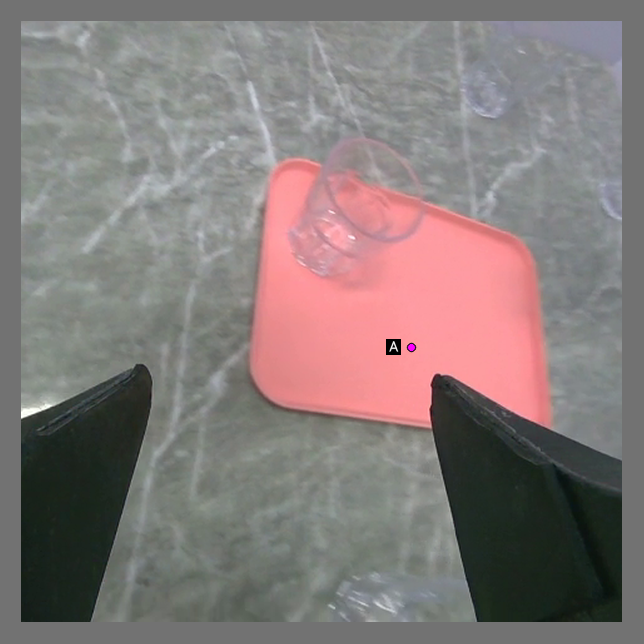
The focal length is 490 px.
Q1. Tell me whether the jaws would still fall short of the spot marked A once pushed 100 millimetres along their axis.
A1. yep

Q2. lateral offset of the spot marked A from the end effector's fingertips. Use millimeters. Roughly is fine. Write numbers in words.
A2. ninety-five millimetres right

